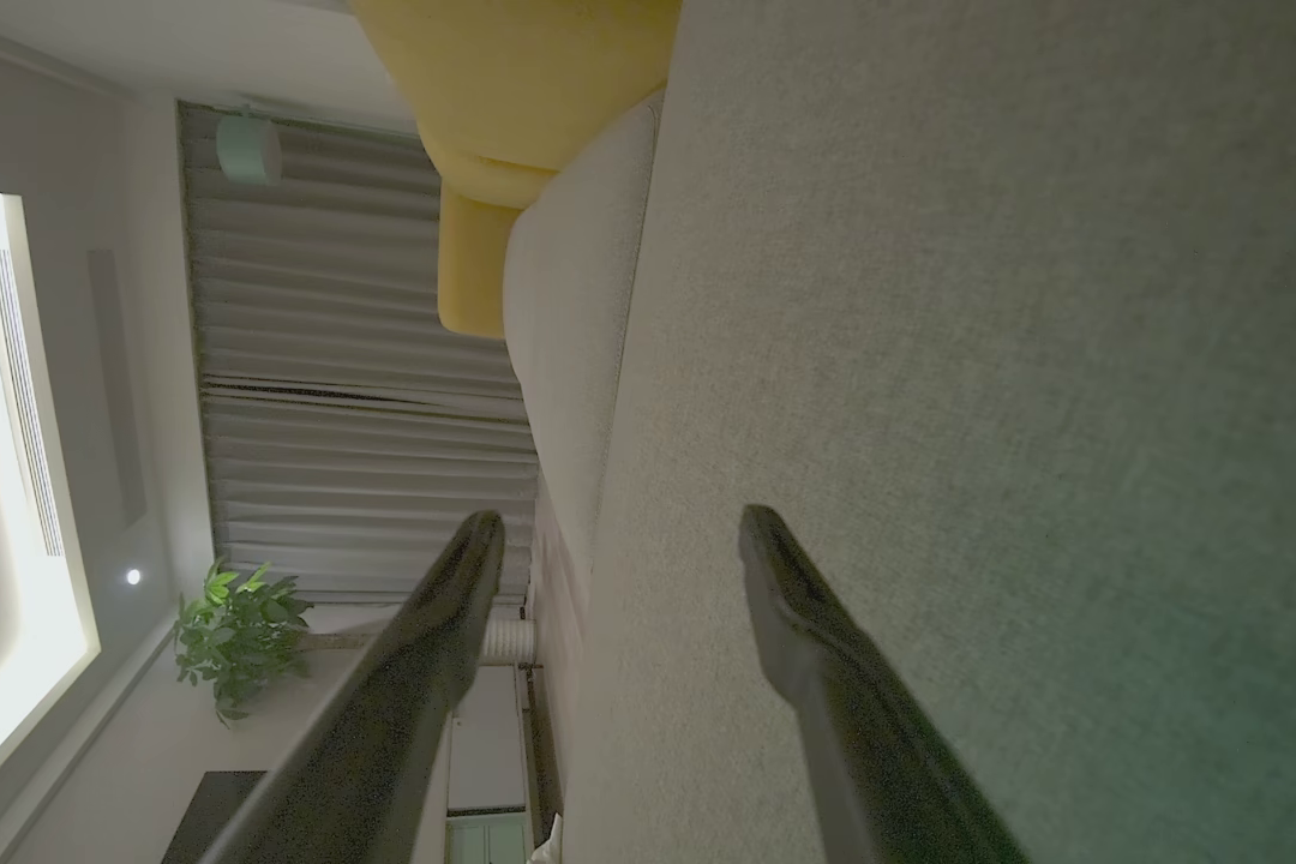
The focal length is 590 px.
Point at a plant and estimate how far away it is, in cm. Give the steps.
Pixel: (243, 628)
Edges: (205, 581), (271, 681)
Apparent size = sqrt((271 - 205)^2 + (681 - 581)^2) = 120 px
Actual size: about 68.3 cm
Depth = focal length * actual size / apparent size = 590 * 68.3 / 120 = 335.8 cm
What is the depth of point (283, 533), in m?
3.808
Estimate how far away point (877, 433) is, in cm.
15.1
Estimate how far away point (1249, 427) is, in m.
0.084
